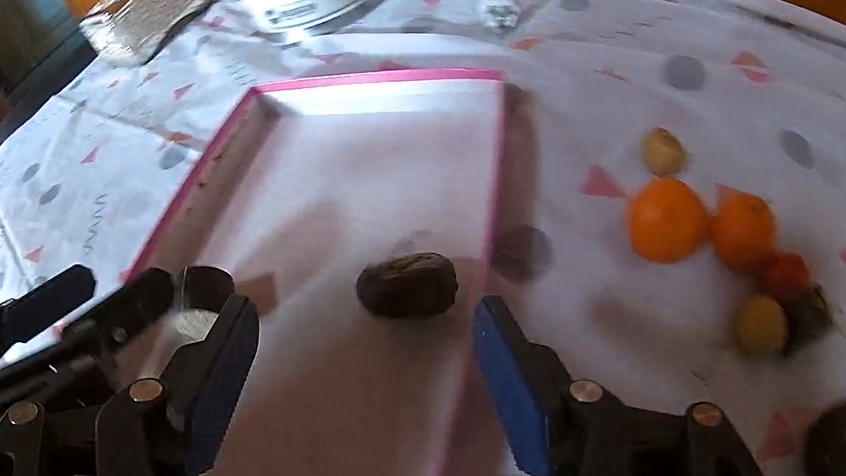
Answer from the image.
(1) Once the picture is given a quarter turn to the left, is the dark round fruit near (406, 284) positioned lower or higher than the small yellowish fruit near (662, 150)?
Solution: Lower
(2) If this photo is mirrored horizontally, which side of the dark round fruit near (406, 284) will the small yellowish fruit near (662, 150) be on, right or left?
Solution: Left
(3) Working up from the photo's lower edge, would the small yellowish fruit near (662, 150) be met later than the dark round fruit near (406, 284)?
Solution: Yes
